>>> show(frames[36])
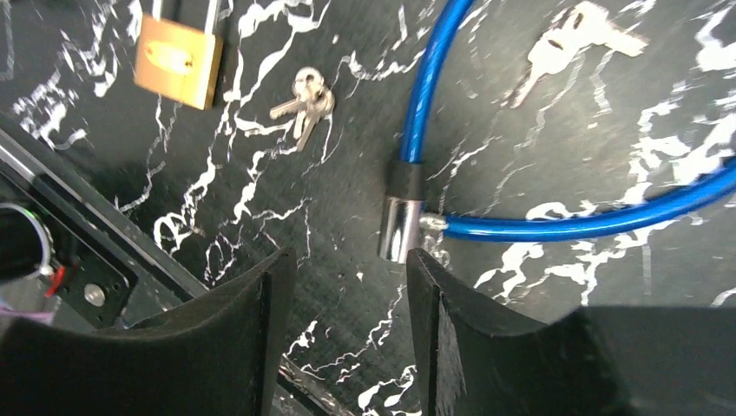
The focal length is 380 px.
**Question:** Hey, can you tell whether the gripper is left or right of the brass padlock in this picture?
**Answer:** Right.

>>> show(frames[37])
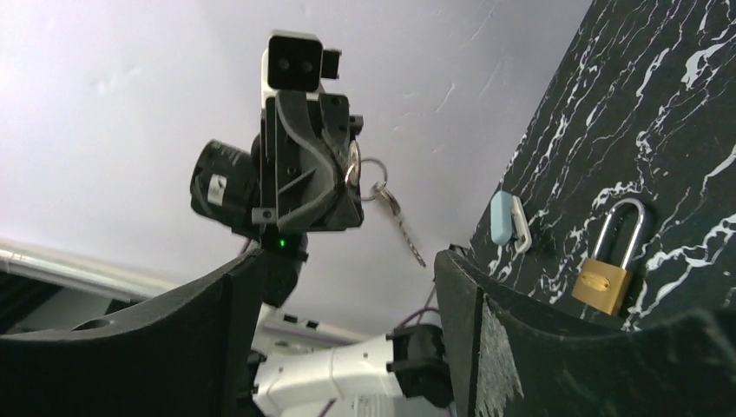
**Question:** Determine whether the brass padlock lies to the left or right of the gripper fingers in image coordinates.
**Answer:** Right.

